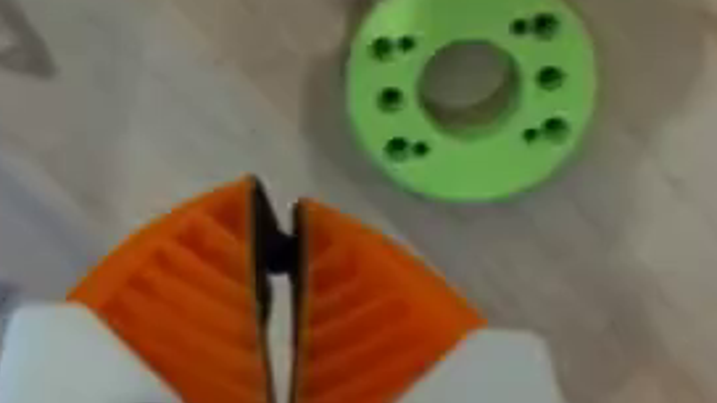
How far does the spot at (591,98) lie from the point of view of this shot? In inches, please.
14.3 inches.
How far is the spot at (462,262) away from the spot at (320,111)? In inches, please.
3.4 inches.
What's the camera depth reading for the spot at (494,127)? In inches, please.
14.5 inches.
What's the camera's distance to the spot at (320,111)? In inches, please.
15.1 inches.
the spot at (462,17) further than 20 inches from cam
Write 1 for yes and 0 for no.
0
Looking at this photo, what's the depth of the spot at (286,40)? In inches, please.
14.7 inches.
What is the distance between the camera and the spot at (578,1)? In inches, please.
14.5 inches.
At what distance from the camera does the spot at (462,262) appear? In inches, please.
15.8 inches.
